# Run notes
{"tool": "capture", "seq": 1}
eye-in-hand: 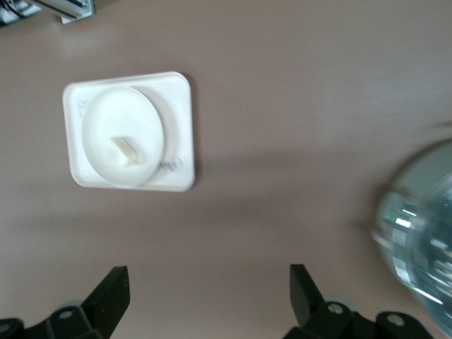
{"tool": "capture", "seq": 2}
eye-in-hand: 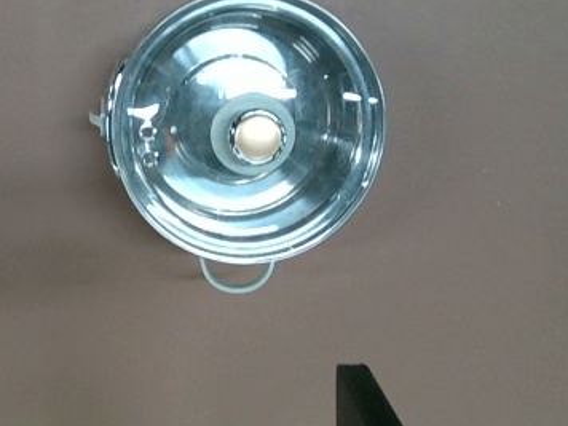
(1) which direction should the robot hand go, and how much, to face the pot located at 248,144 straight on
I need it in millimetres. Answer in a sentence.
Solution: That's 56 mm right and 28 mm up.
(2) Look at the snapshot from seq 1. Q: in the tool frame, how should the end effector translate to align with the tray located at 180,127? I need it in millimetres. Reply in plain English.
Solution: 75 mm left and 99 mm up to line up with the tray located at 180,127.
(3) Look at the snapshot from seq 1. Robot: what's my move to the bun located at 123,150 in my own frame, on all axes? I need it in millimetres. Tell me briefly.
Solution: Looks like 190 mm left, 56 mm up and 386 mm forward.
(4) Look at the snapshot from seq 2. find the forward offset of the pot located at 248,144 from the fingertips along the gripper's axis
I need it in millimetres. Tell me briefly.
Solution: 330 mm from the fingertips.
